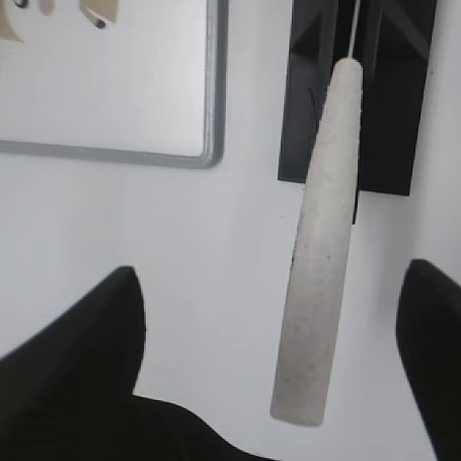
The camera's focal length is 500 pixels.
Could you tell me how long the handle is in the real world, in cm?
13 centimetres.

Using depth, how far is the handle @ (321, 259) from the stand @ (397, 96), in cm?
15 centimetres.

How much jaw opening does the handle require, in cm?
2 centimetres.

